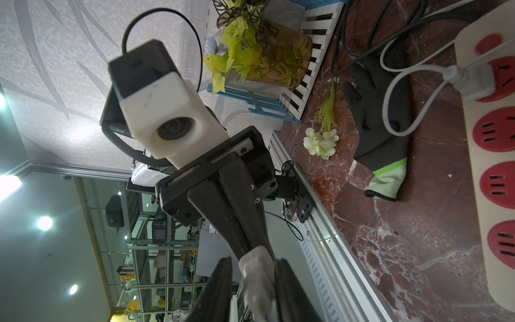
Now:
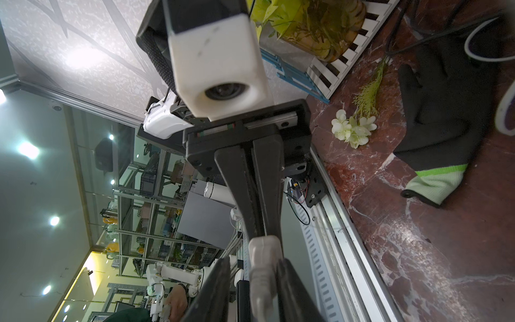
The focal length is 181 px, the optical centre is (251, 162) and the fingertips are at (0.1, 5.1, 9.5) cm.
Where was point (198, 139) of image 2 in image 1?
[169, 188]
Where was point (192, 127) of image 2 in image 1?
[165, 178]
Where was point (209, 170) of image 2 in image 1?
[189, 216]
